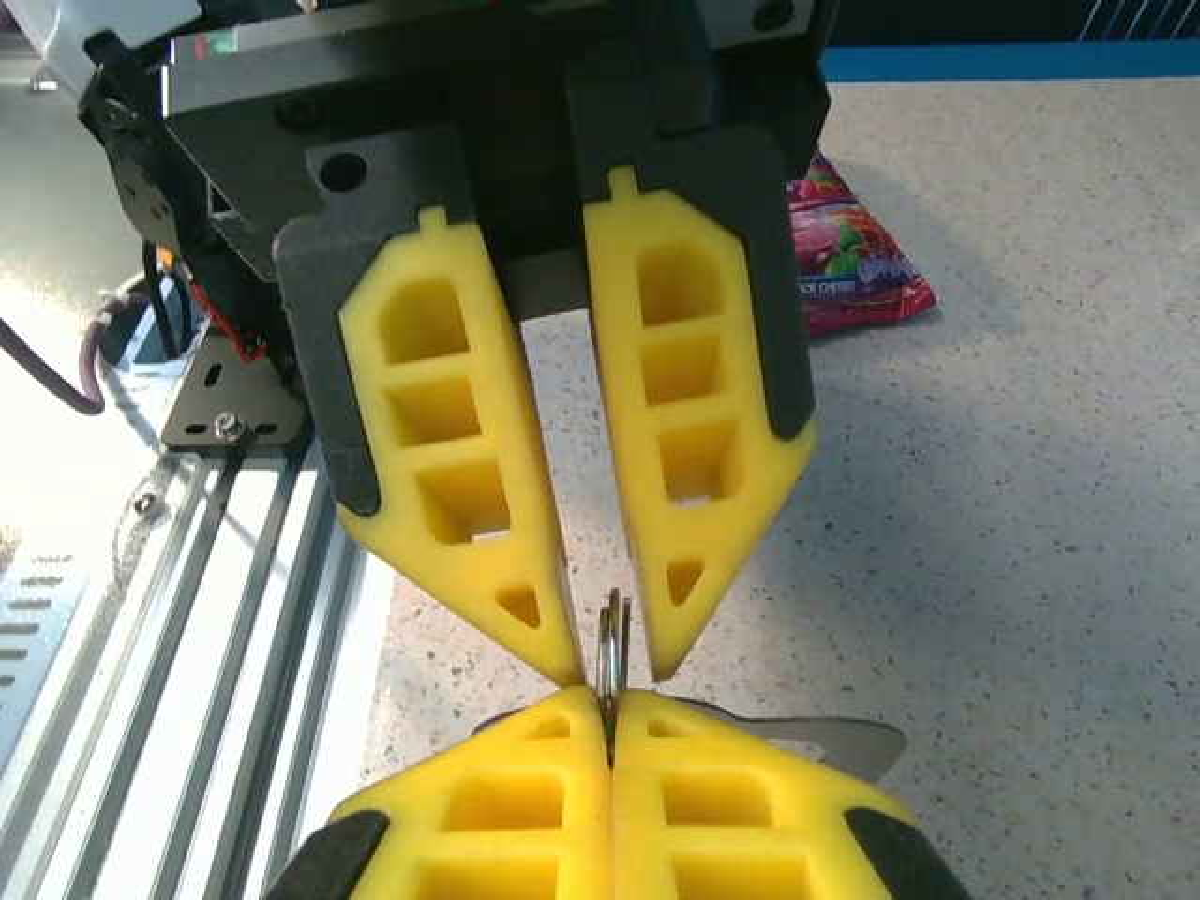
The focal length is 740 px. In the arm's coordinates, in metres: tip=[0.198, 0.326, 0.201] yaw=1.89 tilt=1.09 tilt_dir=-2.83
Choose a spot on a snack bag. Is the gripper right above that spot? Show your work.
Snack bag: pixel (855, 276)
Going straight down, the gripper lands at: (607, 888)
Error right in the picture ≈ 0.131 m
Error up in the picture ≈ 0.275 m
Picture right, in the arm's axes = (cos(yaw), sin(yaw)) = (cos(1.89), sin(1.89)) = (-0.314, 0.949)
Picture up, in the arm's axes = (-sin(yaw), cos(yaw)) = (-0.949, -0.314)
Move = error right × picture right + error up × picture up = 0.131 × (-0.314, 0.949) + 0.275 × (-0.949, -0.314) = (-0.302, 0.038) m
Goal = tip + move = (0.198, 0.326) + (-0.302, 0.038) = (-0.104, 0.364) m
Length of the move = √((-0.302)² + 0.038²) = 0.304 m
Lined up (within 0.02 m)? 0.304 ≥ 0.02, so no
